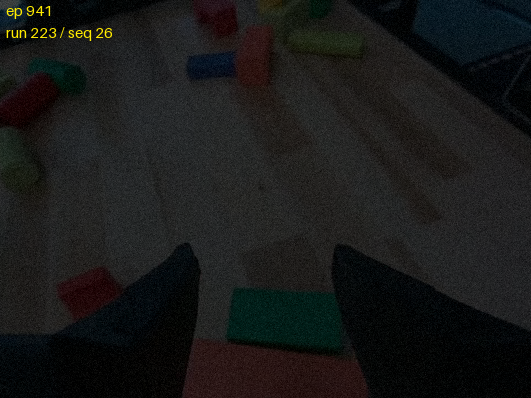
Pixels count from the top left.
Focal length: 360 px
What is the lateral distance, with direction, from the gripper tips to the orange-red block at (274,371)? 1.1 centimetres to the right.
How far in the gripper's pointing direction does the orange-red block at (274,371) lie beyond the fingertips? 4.1 centimetres.
